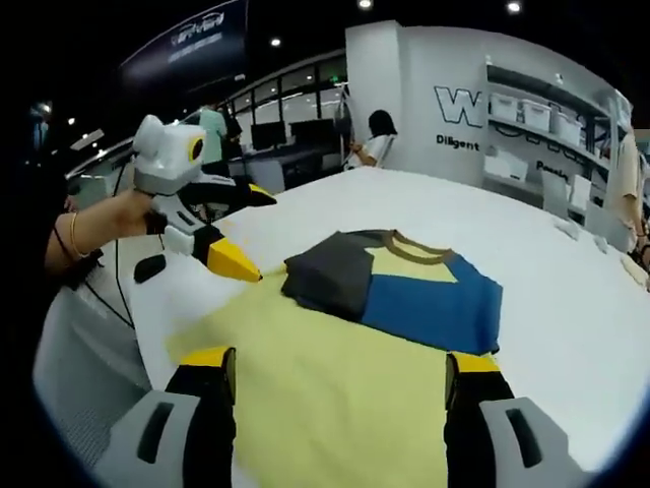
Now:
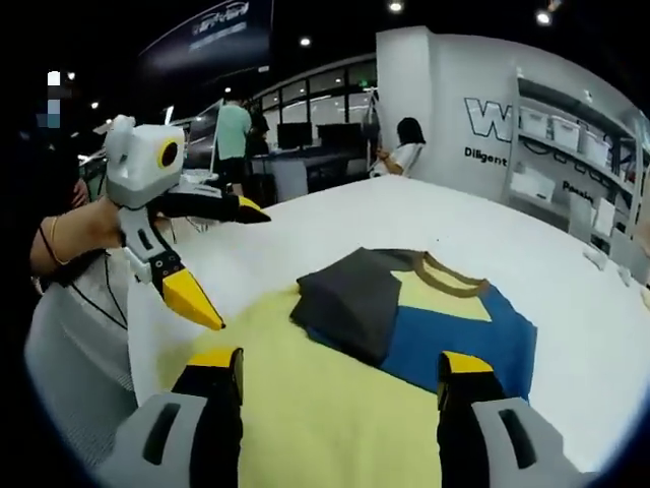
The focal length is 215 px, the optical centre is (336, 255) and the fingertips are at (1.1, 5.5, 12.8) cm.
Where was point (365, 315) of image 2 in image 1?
[344, 284]
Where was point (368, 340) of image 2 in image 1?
[348, 302]
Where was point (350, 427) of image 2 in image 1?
[340, 372]
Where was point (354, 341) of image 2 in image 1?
[337, 304]
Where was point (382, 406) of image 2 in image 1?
[365, 352]
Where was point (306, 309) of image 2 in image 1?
[293, 283]
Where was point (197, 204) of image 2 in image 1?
[214, 193]
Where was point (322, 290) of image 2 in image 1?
[306, 267]
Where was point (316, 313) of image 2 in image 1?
[302, 286]
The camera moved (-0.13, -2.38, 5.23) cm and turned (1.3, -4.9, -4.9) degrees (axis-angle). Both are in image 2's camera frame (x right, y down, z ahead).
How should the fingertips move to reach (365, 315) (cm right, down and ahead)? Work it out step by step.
In image 1: (344, 284)
Lens distortion: too large to triangulate
Depth ~ 25.7 cm
Right of the camera ~ 3.6 cm
Down from the camera ~ 7.5 cm
Offset = (right, down, depth) - fingertips = (3.6, 7.5, 25.7) - (1.1, 5.5, 12.8) = (2.5, 2.0, 12.9) cm
Would the fingertips close on that exact spot? no
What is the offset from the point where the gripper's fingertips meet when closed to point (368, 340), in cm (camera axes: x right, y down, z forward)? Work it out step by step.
In image 1: (348, 302)
Lens distortion: too large to triangulate
Depth ~ 22.6 cm
Right of the camera ~ 3.6 cm
Down from the camera ~ 9.5 cm
Offset = (right, down, depth) - fingertips = (3.6, 9.5, 22.6) - (1.1, 5.5, 12.8) = (2.5, 4.0, 9.8) cm
Would the fingertips close on that exact spot? no
